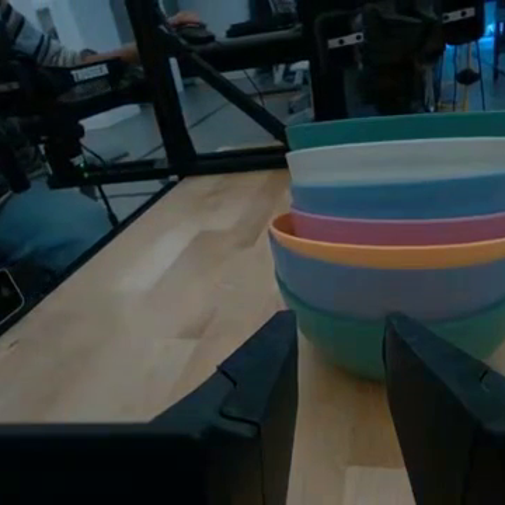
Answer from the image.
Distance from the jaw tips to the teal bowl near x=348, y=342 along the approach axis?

Still 12.7 centimetres.

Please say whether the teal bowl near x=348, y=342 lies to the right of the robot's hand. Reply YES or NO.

YES

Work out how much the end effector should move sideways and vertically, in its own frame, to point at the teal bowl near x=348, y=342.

Move the gripper 2.0 centimetres right and 8.0 centimetres down.

